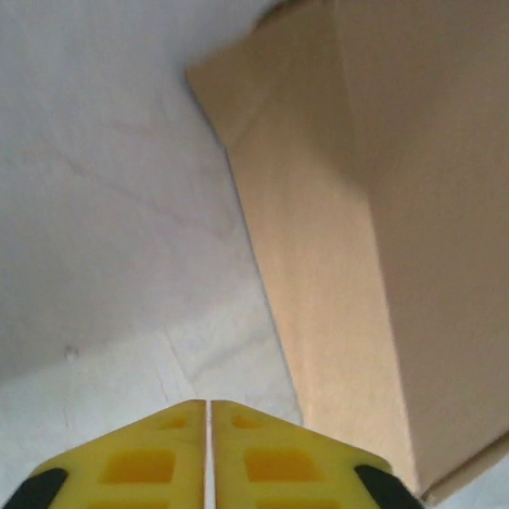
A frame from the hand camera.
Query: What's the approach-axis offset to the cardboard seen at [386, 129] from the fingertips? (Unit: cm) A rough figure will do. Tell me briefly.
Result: The cardboard seen at [386, 129]: 4 cm.
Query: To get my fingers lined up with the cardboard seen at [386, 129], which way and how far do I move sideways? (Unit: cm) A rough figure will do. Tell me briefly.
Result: Close to 5 cm to the right.
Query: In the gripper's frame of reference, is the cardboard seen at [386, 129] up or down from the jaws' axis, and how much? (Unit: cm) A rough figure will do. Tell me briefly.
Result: Target offset 6 cm up.
